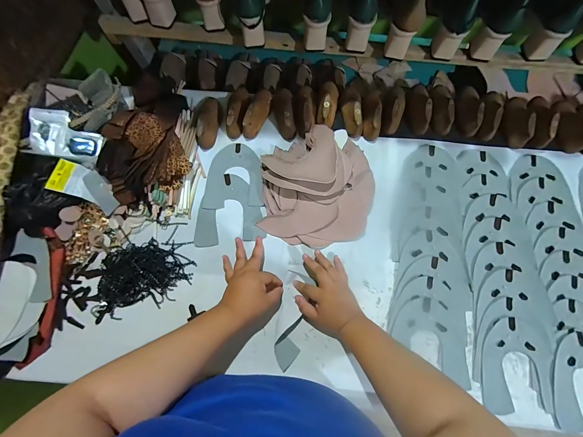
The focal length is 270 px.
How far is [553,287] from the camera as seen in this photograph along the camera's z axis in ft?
1.832

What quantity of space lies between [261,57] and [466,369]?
3.306 feet

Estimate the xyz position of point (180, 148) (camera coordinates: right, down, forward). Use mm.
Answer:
(-251, -158, 610)

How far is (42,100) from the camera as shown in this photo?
64.6 cm

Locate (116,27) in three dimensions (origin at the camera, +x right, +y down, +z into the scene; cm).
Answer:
(-40.9, -44.6, 63.2)

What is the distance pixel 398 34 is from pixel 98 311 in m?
0.831

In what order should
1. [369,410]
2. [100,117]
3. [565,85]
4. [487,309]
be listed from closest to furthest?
[369,410] → [487,309] → [100,117] → [565,85]

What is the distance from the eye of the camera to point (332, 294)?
20.47 inches

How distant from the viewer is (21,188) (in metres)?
0.558

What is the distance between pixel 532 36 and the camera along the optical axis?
56.2cm

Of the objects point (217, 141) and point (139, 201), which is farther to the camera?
point (217, 141)

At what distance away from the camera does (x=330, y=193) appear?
56.3cm

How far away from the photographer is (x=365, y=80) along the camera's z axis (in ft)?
2.852

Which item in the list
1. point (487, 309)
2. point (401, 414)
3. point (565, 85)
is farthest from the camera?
point (565, 85)

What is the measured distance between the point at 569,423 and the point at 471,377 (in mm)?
181

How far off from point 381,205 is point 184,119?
0.510 m

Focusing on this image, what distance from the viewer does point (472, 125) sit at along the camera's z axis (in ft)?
2.078

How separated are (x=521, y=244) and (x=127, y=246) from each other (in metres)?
0.852

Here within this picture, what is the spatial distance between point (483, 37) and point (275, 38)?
0.437m

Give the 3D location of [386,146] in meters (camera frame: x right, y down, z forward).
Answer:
(0.233, -0.177, 0.660)

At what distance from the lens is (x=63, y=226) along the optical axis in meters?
0.579

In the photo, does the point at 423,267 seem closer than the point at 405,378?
No

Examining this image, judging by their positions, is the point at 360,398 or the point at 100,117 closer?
the point at 360,398
